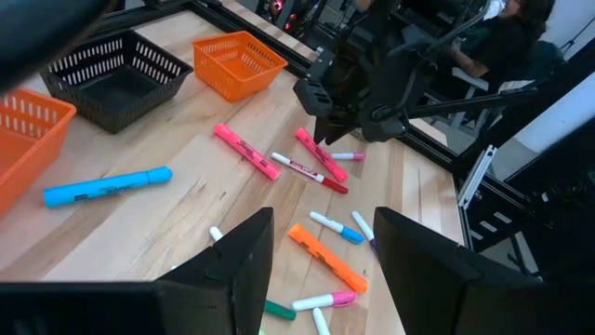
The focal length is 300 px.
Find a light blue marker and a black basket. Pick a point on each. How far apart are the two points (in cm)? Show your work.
Light blue marker: pixel (60, 195), depth ~ 28.4 cm
Black basket: pixel (118, 75), depth ~ 44.0 cm
Gap in the image plane ~ 16.8 cm
Depth gap = 44.0 - 28.4 = 15.6 cm
Total distance = sqrt(gap in the image plane**2 + depth gap**2) = sqrt(16.8**2 + 15.6**2) = 22.9 cm
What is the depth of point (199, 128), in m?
0.45
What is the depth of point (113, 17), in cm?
50.5
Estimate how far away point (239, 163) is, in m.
0.43
